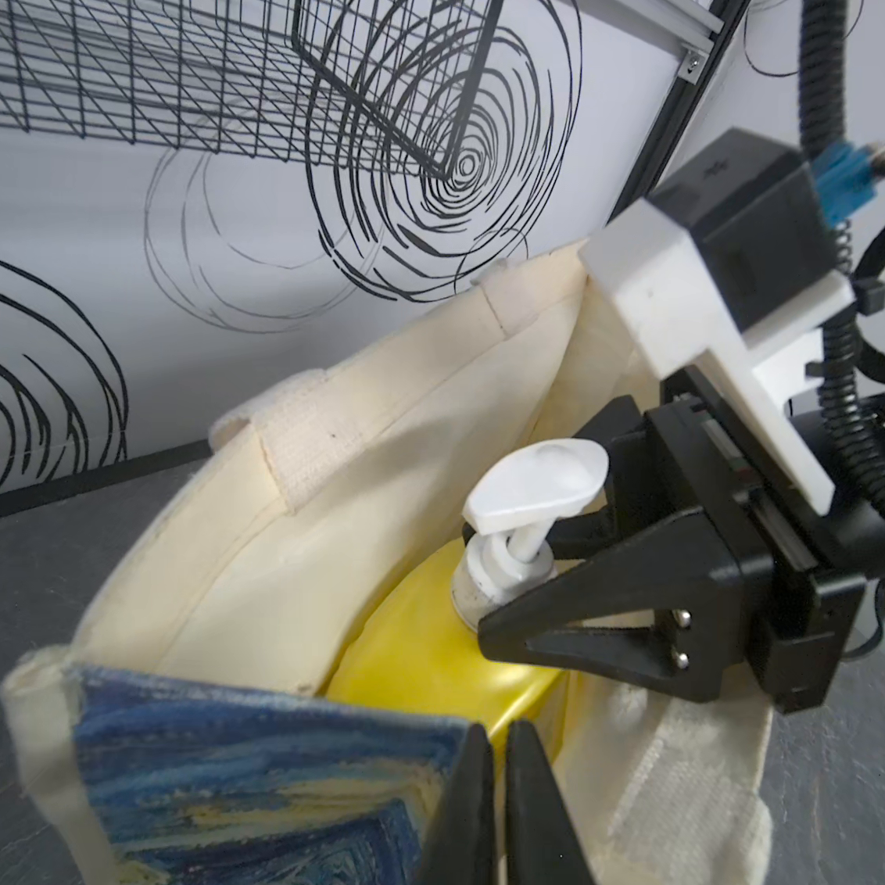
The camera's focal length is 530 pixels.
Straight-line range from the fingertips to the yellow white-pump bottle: 2.8 inches.
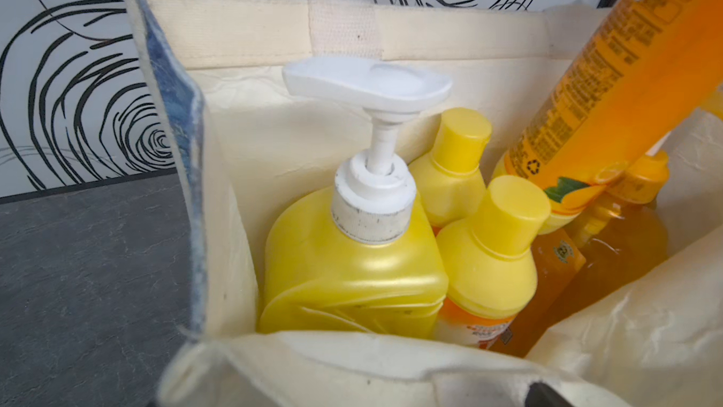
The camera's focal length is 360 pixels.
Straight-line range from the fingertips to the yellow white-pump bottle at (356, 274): 2.3 inches.
